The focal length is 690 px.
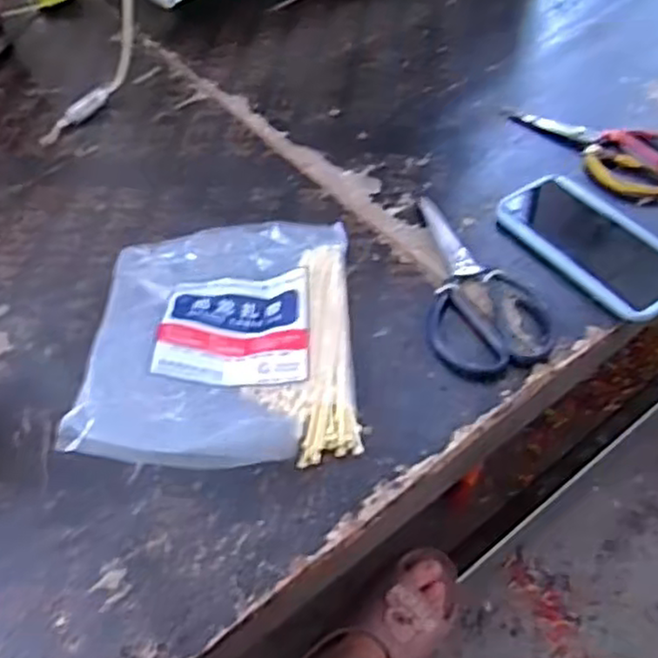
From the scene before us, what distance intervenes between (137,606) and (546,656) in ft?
2.217

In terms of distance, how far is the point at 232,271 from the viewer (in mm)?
605

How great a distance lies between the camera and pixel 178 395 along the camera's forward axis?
1.616ft

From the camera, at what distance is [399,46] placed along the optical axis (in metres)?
0.830

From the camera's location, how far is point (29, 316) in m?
0.611

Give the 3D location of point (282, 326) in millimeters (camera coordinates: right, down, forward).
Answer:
(-36, -2, 543)

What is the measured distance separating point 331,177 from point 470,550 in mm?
499

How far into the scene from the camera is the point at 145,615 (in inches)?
17.26

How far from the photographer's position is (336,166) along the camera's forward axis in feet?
2.269

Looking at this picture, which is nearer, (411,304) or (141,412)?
(141,412)

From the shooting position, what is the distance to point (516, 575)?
96.5cm

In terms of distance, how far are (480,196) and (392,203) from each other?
8.2 cm

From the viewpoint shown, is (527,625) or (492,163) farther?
(527,625)

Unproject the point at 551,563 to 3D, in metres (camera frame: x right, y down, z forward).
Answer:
(0.312, 0.329, 0.973)

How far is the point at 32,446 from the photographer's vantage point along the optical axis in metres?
0.523

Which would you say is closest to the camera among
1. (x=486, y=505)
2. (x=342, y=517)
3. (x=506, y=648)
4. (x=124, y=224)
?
(x=342, y=517)

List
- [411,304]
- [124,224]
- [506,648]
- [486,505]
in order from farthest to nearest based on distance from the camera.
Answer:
[486,505] > [506,648] > [124,224] > [411,304]

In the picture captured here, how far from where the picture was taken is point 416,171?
68.0 centimetres

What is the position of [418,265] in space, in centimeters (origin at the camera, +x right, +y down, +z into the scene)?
(7.7, -5.5, 60.0)

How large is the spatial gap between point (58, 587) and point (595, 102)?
2.224 feet

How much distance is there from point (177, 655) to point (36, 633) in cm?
9.5

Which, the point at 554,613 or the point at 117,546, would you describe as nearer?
the point at 117,546

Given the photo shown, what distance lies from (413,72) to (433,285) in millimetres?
327
